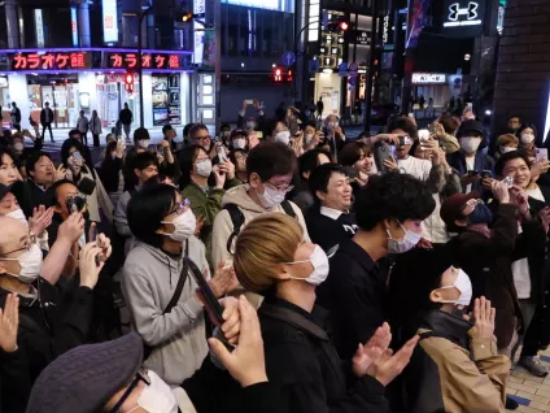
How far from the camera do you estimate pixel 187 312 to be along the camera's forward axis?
3103 millimetres

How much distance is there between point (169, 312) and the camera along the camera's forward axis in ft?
10.3

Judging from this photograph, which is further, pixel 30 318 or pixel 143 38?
pixel 143 38

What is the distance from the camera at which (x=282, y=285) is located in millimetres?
2347

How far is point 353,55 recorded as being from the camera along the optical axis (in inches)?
1894

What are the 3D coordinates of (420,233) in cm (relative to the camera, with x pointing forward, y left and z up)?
(377, -86, -18)

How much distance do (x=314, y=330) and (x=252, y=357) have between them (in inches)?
20.7

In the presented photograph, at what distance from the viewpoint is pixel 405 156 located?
8431 mm

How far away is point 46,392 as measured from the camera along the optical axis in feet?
4.63

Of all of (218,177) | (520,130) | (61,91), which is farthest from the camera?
(61,91)

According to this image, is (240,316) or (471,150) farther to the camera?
(471,150)

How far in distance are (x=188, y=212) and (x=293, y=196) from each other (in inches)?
104

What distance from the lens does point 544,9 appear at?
36.8ft

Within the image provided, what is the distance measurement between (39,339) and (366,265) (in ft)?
5.88

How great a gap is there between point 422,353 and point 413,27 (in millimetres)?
23937

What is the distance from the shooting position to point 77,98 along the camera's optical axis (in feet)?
103

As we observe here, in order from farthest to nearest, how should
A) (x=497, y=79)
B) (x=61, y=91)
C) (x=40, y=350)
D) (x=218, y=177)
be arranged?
(x=61, y=91) → (x=497, y=79) → (x=218, y=177) → (x=40, y=350)

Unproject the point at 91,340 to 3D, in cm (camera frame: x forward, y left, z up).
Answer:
(390, 130, -95)

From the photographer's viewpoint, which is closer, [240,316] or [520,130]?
[240,316]

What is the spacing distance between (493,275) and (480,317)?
4.00ft

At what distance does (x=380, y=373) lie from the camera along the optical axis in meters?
2.46

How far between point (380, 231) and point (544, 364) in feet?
11.3

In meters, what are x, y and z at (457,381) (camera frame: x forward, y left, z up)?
(2.66, -0.78, -0.77)
